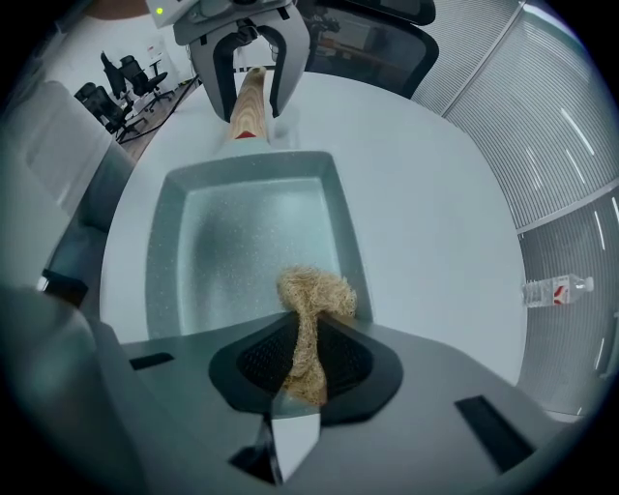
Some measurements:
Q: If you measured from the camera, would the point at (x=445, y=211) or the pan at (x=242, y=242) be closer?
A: the pan at (x=242, y=242)
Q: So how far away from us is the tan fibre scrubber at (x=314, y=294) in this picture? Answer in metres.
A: about 0.112 meters
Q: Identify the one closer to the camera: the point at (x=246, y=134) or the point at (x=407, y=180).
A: the point at (x=246, y=134)
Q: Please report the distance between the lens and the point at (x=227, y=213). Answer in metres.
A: about 0.128 meters
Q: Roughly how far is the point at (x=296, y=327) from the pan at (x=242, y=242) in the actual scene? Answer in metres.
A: about 0.083 meters
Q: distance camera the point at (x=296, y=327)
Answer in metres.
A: about 0.100 meters
